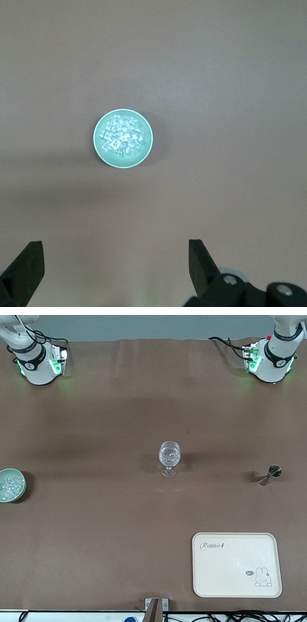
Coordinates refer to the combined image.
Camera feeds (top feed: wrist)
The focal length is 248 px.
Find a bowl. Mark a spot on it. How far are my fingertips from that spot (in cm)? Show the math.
Where the fingertips would meet: at (116, 244), depth ≈ 16.4 cm
Bowl: at (148, 150), depth ≈ 57.5 cm
Forward = object depth - fingertip depth = 57.5 - 16.4 = 41.1 cm
Right of the fingertips ≈ 4.7 cm
Down from the fingertips ≈ -6.9 cm
Straight-line distance = √(forward² + right² + down²) = √(41.1² + 4.7² + (-6.9)²) = 41.9 cm
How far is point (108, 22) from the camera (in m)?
0.571
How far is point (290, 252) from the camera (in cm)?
66.7
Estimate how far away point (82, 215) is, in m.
0.641
